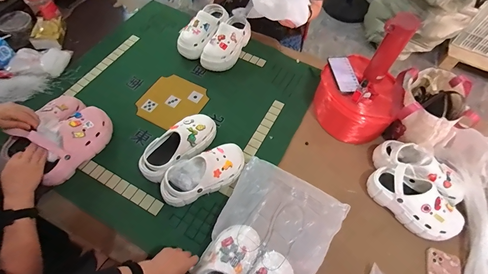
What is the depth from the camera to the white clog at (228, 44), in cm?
107.5
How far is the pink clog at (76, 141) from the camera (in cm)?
81.4
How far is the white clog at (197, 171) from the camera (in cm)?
78.5
